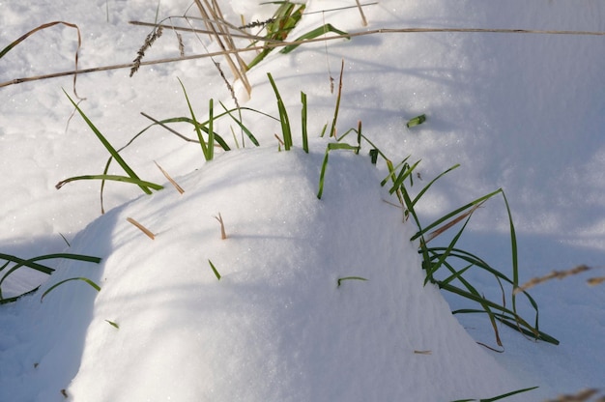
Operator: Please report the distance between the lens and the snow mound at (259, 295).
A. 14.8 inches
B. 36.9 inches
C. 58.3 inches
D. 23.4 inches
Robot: B.
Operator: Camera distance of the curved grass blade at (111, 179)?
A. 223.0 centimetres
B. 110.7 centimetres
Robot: B.
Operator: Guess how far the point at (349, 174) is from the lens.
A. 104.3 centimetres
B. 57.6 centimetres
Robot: A.
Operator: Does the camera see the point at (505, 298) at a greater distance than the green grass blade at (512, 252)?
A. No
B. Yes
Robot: B.
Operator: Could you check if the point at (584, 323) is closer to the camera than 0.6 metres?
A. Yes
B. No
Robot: B.
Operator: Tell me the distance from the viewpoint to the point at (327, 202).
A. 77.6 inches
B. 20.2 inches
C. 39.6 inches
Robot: C.
